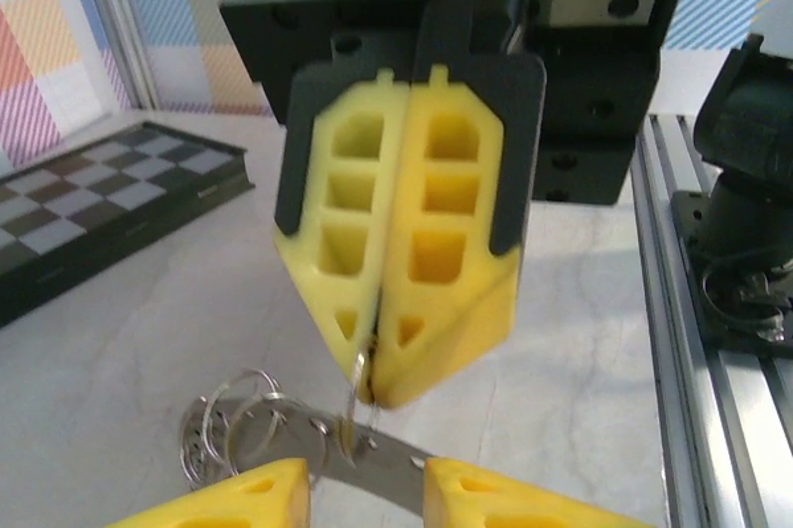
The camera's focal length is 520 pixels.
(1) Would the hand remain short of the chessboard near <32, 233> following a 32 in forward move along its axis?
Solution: nope
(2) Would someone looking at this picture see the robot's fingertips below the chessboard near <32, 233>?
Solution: Yep.
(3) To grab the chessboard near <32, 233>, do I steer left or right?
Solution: From what I can see, left.
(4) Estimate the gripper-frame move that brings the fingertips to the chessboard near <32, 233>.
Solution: It's 10.7 in left, 2.8 in down and 13.2 in forward.
